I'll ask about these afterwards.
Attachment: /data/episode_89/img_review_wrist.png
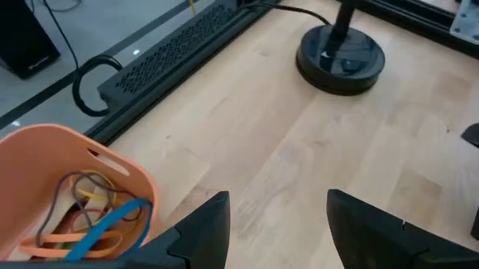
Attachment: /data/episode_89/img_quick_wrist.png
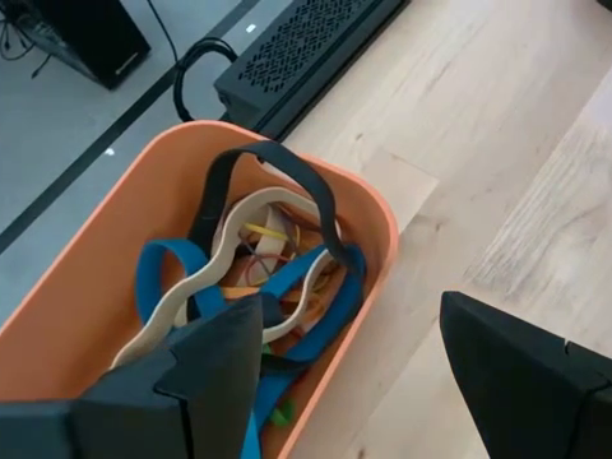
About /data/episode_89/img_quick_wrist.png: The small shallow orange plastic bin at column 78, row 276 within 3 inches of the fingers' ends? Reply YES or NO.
NO
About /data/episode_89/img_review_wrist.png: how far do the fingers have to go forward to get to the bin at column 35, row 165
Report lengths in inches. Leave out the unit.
4.8
